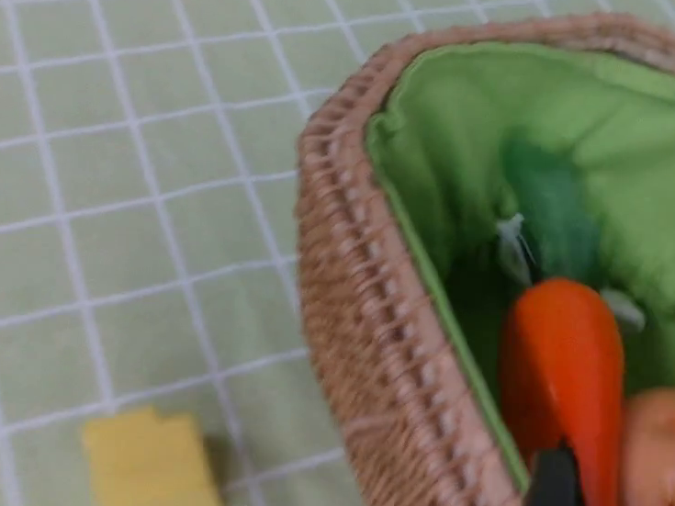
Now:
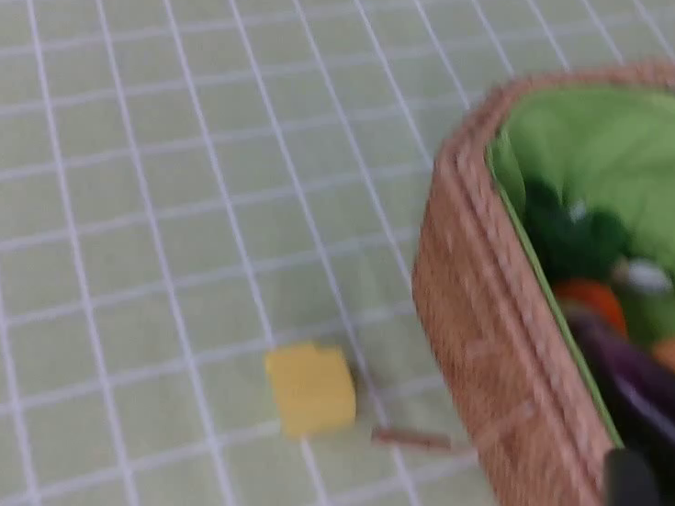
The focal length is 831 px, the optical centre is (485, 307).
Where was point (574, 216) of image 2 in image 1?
[508, 229]
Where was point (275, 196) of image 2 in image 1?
[126, 208]
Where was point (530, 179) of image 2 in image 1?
[443, 176]
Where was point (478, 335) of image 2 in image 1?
[373, 397]
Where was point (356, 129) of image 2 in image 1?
[238, 122]
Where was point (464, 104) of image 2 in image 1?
hidden
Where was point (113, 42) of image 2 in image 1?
out of view
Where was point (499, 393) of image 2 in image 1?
[400, 484]
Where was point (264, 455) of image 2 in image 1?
out of view
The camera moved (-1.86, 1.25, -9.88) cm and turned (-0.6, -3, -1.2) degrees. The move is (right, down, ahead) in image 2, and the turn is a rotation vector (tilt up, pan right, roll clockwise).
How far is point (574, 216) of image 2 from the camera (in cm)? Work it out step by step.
In image 1: (508, 229)
Lens distortion: small
With the camera's turn undone = (508, 229) rotated by (0.6, 3, 1.2) degrees = (553, 221)
Disparity in x = 553 - 574 = -21 px
Pixels from centre = 553 - 485 = 68 px
Depth = (focal length * move right - pixels from centre * move ahead) / disparity = (831 * (-1.86) - 68 * (-9.88)) / (-21) = (-1545.66 - (-671.84)) / (-21) = -873.82 / (-21) = 41.6 cm
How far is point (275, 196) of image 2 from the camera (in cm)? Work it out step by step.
In image 1: (126, 208)
Lens distortion: small
With the camera's turn undone = (126, 208) rotated by (0.6, 3, 1.2) degrees = (178, 194)
Disparity in x = 178 - 275 = -97 px
Pixels from centre = 178 - 485 = -307 px
Depth = (focal length * move right - pixels from centre * move ahead) / disparity = (831 * (-1.86) - (-307) * (-9.88)) / (-97) = (-1545.66 - 3033.16) / (-97) = -4578.82 / (-97) = 47.2 cm
